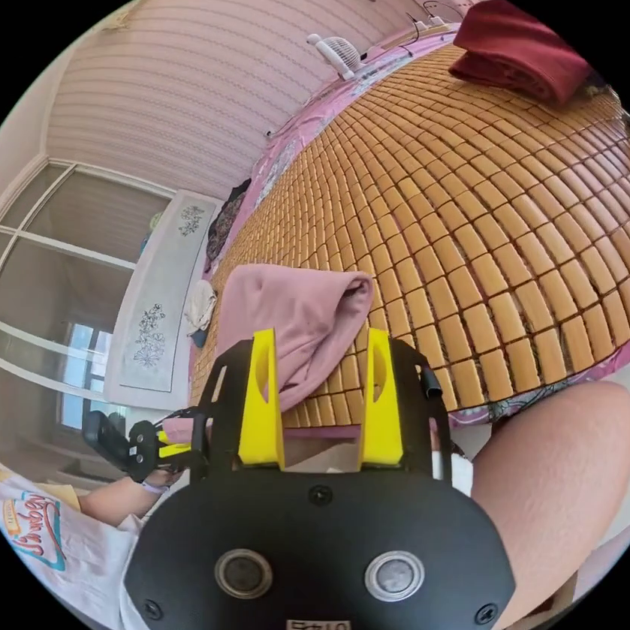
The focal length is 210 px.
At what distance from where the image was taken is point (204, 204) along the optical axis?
166.3 centimetres

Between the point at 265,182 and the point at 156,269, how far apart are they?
1.007 meters

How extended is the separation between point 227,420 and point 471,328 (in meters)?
0.177

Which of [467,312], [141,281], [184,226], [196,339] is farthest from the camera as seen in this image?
[184,226]

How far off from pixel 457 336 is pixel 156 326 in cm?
149.7

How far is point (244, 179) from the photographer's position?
1555 millimetres

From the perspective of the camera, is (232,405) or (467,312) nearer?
(232,405)

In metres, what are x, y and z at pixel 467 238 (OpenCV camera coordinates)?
(0.141, -0.074, 0.159)

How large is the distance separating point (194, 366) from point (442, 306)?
3.873ft

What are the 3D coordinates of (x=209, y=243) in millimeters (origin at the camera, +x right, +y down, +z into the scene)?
(-764, -521, 1377)

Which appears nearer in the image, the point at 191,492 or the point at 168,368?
the point at 191,492

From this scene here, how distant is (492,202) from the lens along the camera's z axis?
0.142 m

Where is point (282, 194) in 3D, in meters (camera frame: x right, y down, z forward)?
(-0.103, -0.377, 0.602)

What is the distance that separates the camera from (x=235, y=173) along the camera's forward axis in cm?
159.4

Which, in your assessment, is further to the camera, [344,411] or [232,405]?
[344,411]

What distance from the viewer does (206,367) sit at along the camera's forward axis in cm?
78.1

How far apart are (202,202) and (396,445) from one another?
222.3cm

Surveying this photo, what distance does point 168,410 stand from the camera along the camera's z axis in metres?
1.001

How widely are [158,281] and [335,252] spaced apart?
146.0 centimetres

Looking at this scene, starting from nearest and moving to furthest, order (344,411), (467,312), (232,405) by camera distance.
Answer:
(232,405), (467,312), (344,411)

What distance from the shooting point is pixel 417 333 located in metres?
0.178

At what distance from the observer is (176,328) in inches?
47.17

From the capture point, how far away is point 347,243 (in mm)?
293
